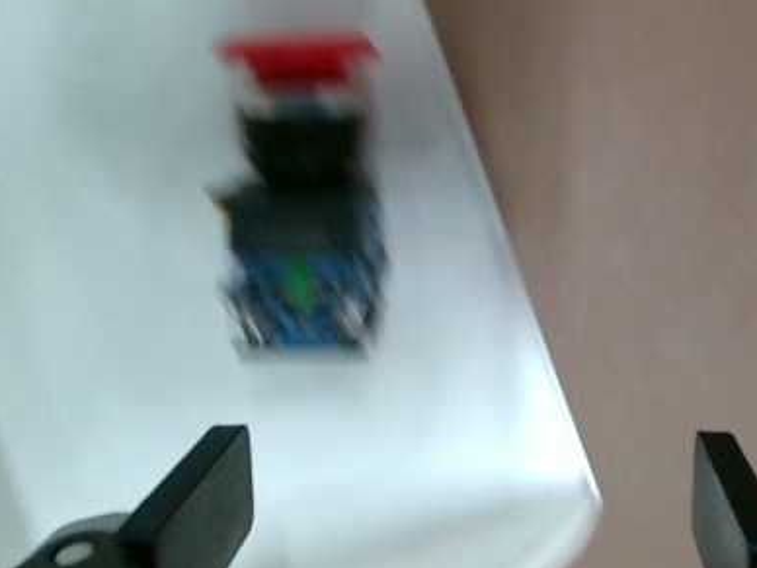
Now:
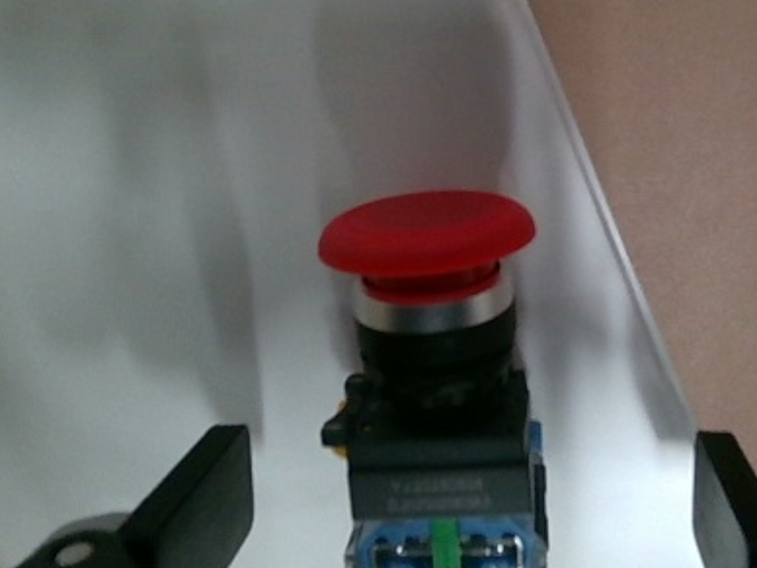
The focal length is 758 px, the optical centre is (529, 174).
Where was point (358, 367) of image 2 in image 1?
[249, 173]
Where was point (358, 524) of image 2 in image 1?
[233, 263]
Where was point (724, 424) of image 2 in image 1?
[594, 332]
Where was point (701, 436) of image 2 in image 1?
on the gripper
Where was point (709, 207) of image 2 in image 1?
[586, 140]
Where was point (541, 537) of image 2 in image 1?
[369, 283]
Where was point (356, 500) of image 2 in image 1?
[232, 242]
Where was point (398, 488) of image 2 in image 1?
[263, 234]
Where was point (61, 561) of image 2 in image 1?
on the gripper
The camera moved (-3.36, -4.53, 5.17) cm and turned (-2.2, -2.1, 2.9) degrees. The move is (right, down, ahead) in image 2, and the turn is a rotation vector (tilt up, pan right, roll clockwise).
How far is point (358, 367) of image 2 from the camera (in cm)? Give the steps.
Match in image 1: (249, 173)
Lens distortion: small
With the camera's turn undone = (249, 173) rotated by (2.2, 2.1, -2.9) degrees = (280, 157)
Disparity in y = 157 - 367 = -210 px
Pixels from centre = 157 - 174 = -17 px
Depth = (focal length * move down - pixels from centre * move ahead) / disparity = (758 * (-4.53) - (-17) * 5.17) / (-210) = (-3433.74 - (-87.89)) / (-210) = -3345.85 / (-210) = 15.9 cm
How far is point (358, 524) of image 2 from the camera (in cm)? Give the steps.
Match in image 1: (233, 263)
Lens distortion: small
With the camera's turn undone = (233, 263) rotated by (2.2, 2.1, -2.9) degrees = (270, 247)
Disparity in y = 247 - 524 = -277 px
Pixels from centre = 247 - 174 = 73 px
Depth = (focal length * move down - pixels from centre * move ahead) / disparity = (758 * (-4.53) - 73 * 5.17) / (-277) = (-3433.74 - 377.41) / (-277) = -3811.15 / (-277) = 13.8 cm
